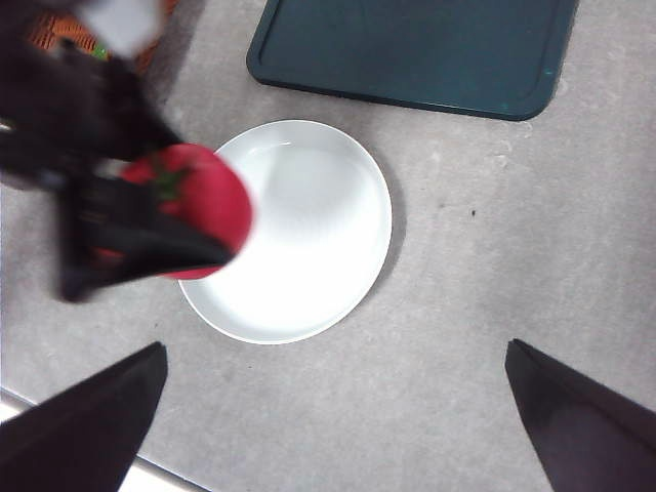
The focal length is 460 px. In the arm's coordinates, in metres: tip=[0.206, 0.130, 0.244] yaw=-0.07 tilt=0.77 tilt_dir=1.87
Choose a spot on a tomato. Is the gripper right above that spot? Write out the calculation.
Tomato: pixel (201, 192)
Going straight down, the gripper lands at: (440, 388)
Error right in the image ~ -0.100 m
Error up in the image ~ 0.093 m
Image right, in the arm's axes = (cos(yaw), sin(yaw)) = (cos(-0.07), sin(-0.07)) = (0.998, -0.070)
Image up, in the arm's axes = (-sin(yaw), cos(yaw)) = (0.070, 0.998)
Move = error right * image right + error up * image up = -0.100 * (0.998, -0.070) + 0.093 * (0.070, 0.998) = (-0.093, 0.100) m
Target = tip + move = (0.206, 0.130) + (-0.093, 0.100) = (0.113, 0.230) m
Length of the move = sqrt((-0.093)**2 + 0.100**2) = 0.137 m
Lined up (within 0.02 m)? 0.137 >= 0.02, so no
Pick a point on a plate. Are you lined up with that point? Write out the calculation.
Plate: pixel (311, 260)
Going straight down, the gripper lands at: (440, 388)
Error right in the image ~ -0.093 m
Error up in the image ~ 0.096 m
Image right, in the arm's axes = (cos(yaw), sin(yaw)) = (cos(-0.07), sin(-0.07)) = (0.998, -0.070)
Image up, in the arm's axes = (-sin(yaw), cos(yaw)) = (0.070, 0.998)
Move = error right * image right + error up * image up = -0.093 * (0.998, -0.070) + 0.096 * (0.070, 0.998) = (-0.086, 0.102) m
Target = tip + move = (0.206, 0.130) + (-0.086, 0.102) = (0.120, 0.232) m
Length of the move = sqrt((-0.086)**2 + 0.102**2) = 0.133 m
Lined up (within 0.02 m)? 0.133 >= 0.02, so no
